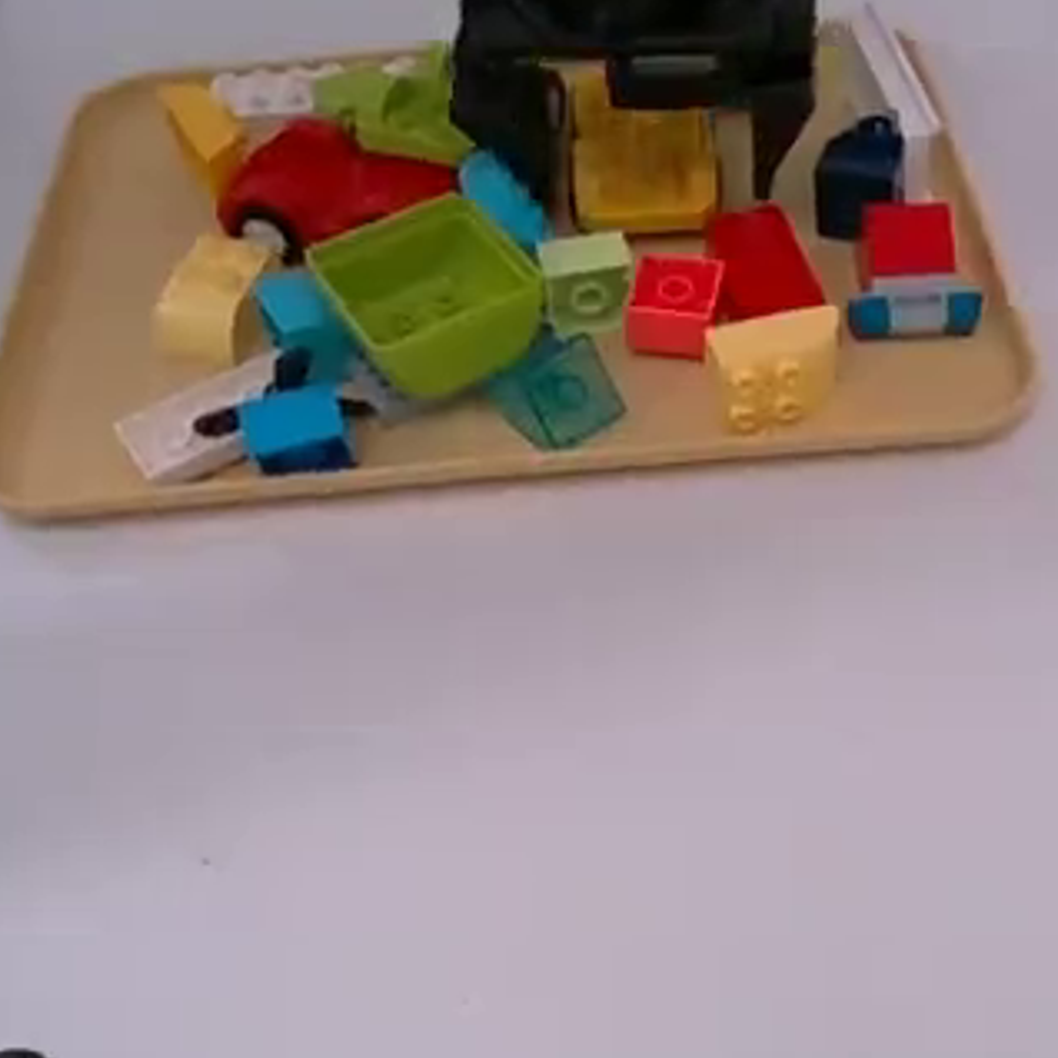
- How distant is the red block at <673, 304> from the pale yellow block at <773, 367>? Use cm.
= 5.1
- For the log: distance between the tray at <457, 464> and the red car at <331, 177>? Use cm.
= 15.3
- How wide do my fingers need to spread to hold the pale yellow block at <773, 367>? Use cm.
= 4.1
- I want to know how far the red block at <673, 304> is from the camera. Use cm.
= 46.9
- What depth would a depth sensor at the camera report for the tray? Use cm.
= 44.2
